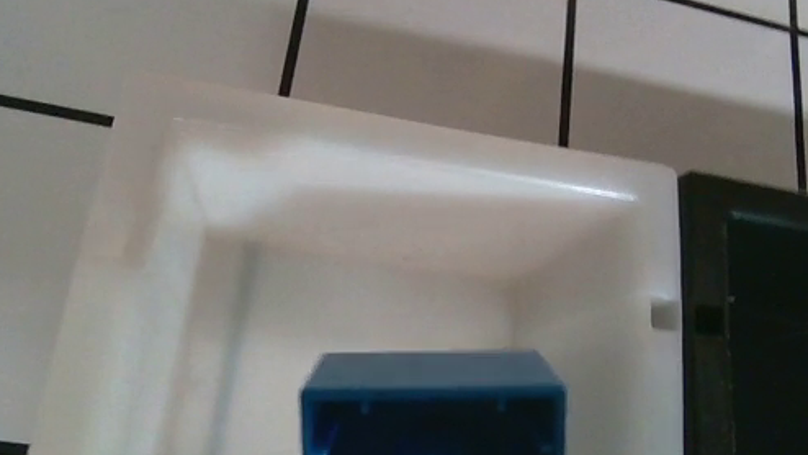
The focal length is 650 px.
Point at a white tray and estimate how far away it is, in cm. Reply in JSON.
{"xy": [267, 234], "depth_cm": 18.4}
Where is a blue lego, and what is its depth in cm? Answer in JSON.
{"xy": [434, 449], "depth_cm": 8.7}
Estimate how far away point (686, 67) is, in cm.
25.3
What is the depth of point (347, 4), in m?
0.230
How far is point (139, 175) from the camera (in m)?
0.123
